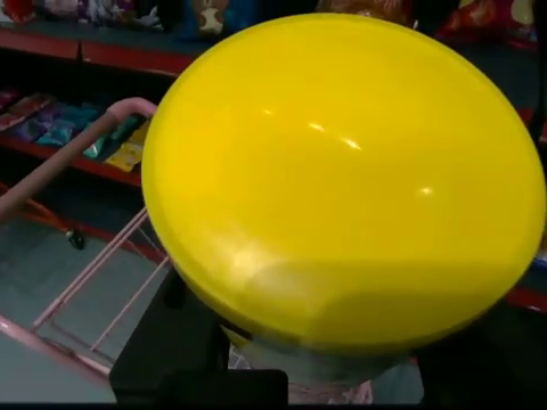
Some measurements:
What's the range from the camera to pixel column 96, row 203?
1.59 meters
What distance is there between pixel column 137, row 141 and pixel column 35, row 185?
0.63 meters
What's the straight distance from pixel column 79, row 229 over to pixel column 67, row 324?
0.38 meters
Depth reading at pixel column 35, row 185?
0.58 meters
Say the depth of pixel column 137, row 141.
1.18 meters
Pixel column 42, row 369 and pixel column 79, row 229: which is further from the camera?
Pixel column 79, row 229
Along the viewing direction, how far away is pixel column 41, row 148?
1.30 meters
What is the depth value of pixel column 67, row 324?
1.44 meters
